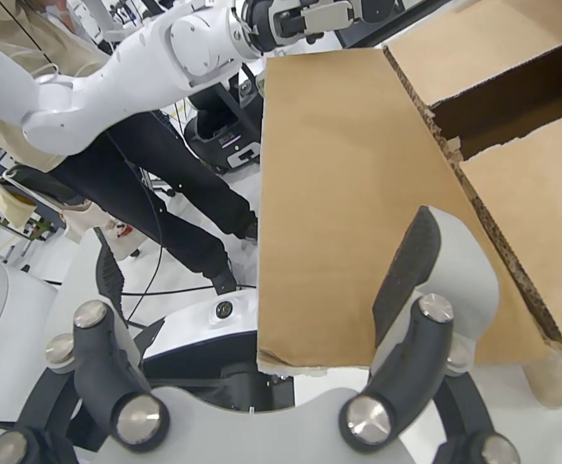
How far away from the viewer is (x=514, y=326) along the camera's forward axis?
134mm

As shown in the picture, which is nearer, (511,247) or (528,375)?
(511,247)

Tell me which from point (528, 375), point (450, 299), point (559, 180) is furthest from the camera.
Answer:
point (528, 375)

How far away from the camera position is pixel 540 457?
22.3 cm

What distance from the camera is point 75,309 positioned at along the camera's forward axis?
8.5 centimetres

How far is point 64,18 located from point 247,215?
0.84 m

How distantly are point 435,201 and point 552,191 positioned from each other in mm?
53

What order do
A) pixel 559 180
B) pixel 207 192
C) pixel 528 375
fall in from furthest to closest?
pixel 207 192
pixel 528 375
pixel 559 180

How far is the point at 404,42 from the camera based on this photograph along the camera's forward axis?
0.880 feet

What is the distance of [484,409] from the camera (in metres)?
0.08

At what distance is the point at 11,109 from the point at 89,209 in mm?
730

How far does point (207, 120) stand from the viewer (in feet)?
4.57

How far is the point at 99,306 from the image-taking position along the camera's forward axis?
0.267 feet

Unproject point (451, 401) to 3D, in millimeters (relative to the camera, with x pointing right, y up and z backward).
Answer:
(42, -42, -82)

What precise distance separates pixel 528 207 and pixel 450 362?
0.11 metres

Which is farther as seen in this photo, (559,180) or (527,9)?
(527,9)

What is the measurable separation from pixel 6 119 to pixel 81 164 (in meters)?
0.30

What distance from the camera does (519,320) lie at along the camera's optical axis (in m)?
0.13

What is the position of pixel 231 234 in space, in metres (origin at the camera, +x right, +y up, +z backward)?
(-0.211, -0.012, -1.336)

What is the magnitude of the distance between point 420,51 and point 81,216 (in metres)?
1.23

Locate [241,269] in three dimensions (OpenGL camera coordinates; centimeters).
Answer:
(-15.4, -14.5, -122.6)

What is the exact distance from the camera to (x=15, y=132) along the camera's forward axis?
1.883 ft
